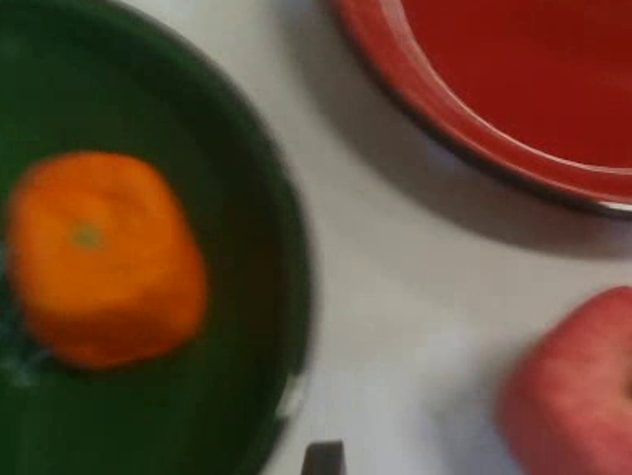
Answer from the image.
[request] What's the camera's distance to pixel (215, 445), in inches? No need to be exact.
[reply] I'd say 12 in.
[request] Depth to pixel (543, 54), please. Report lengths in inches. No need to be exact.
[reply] Pixel (543, 54) sits about 15 in away.
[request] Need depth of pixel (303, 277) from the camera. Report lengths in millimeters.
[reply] The camera is 314 mm from pixel (303, 277).
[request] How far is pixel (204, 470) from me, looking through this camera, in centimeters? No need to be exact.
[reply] Approximately 31 cm.
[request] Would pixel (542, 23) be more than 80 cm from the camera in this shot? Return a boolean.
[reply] False
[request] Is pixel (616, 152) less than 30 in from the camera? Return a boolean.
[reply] True
